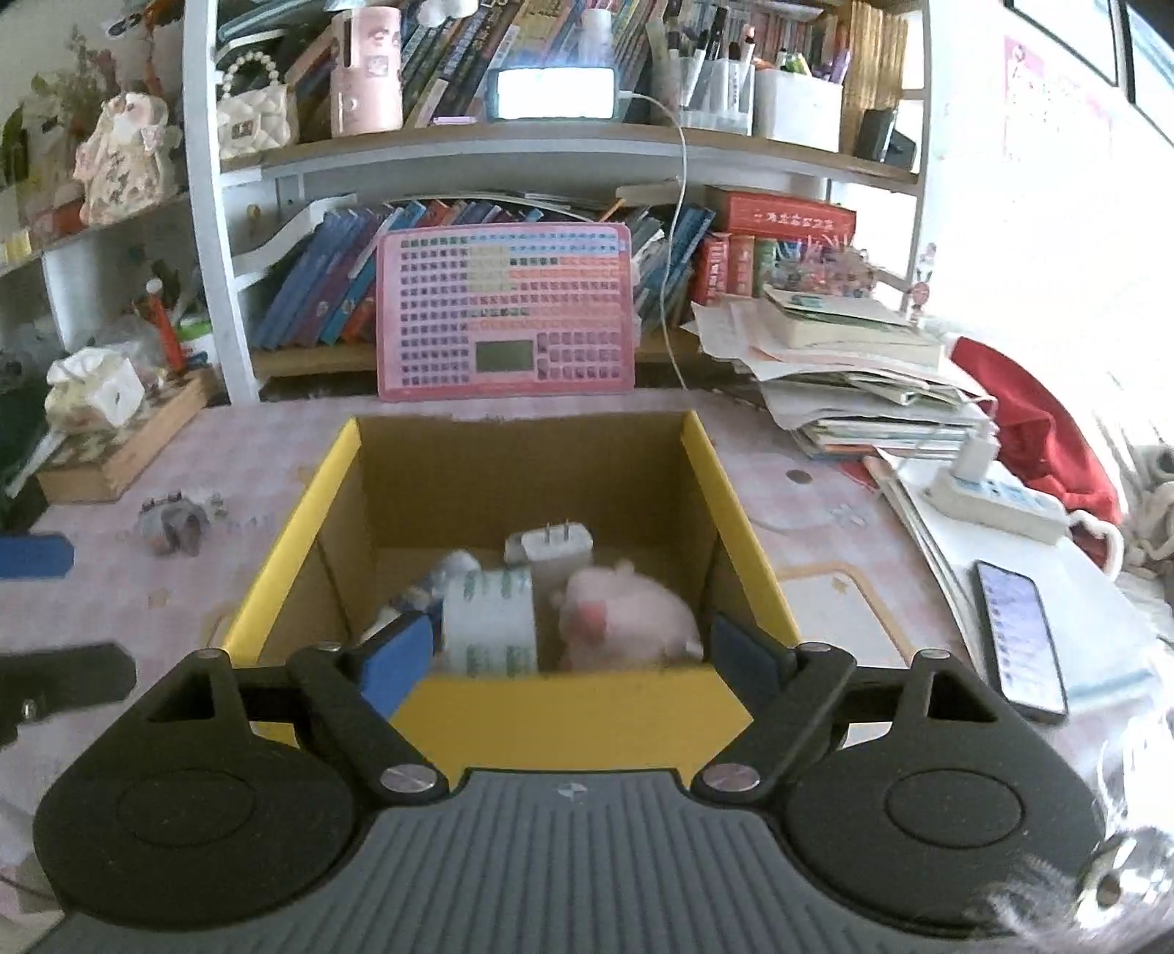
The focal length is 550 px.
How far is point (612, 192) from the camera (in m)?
0.739
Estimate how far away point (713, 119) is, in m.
0.504
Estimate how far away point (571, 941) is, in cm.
3.4
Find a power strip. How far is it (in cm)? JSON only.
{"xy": [990, 500], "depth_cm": 41.4}
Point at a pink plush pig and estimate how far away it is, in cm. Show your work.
Pixel: (624, 617)
Edges: (558, 622), (690, 608)
Size in the image = sqrt((690 - 558)**2 + (622 - 608)**2) = 133 px
Real size ~ 6.8 cm
Depth = focal length * real size / size in the image = 550 * 6.8 / 133 = 28.1 cm
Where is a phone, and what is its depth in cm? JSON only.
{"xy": [1020, 639], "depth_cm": 29.7}
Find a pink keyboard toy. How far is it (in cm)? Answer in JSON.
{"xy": [507, 312], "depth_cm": 63.3}
